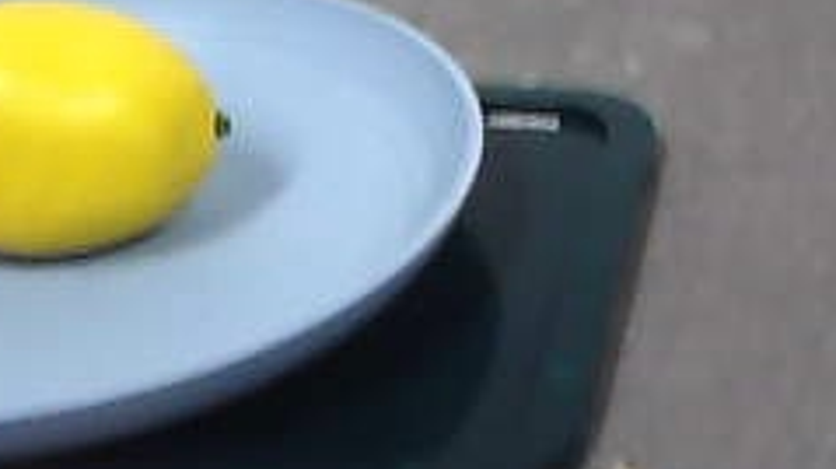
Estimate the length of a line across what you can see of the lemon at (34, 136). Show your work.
True size ≈ 5.6 cm
Endpoints: (34, 1), (34, 257)
Apparent size = 257 - 1 = 256 px
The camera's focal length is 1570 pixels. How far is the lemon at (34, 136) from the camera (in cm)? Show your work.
Distance = focal length * true size / apparent size = 1570 * 5.6 / 256 = 34.3 cm
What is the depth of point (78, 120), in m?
0.33
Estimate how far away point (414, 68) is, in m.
0.39
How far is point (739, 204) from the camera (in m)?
0.39
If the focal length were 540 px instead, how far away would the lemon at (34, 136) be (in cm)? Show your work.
Distance = focal length * true size / apparent size = 540 * 5.6 / 256 = 11.8 cm
